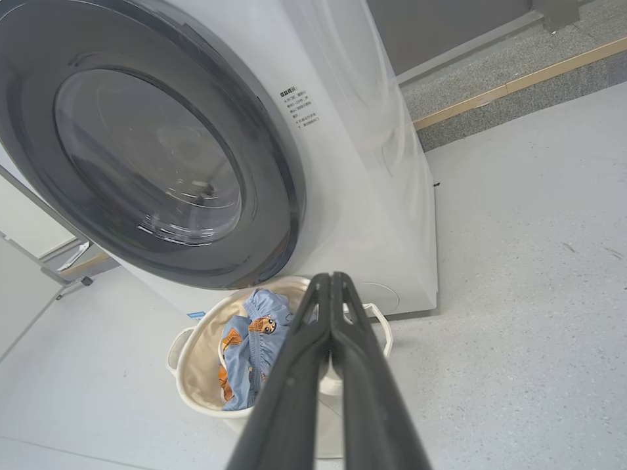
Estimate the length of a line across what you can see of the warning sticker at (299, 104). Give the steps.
Actual size ≈ 4.7 cm
Endpoints: (291, 87), (309, 125)
Apparent size = √((309 - 291)² + (125 - 87)²) = 42 px
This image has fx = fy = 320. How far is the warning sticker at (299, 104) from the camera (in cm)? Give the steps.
Depth = focal length × actual size / apparent size = 320 × 4.7 / 42 = 35.8 cm
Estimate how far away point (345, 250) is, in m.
0.539
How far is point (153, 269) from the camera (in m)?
0.623
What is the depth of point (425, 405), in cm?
51.3
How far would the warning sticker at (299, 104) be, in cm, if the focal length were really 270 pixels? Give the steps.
Depth = focal length × actual size / apparent size = 270 × 4.7 / 42 = 30.2 cm
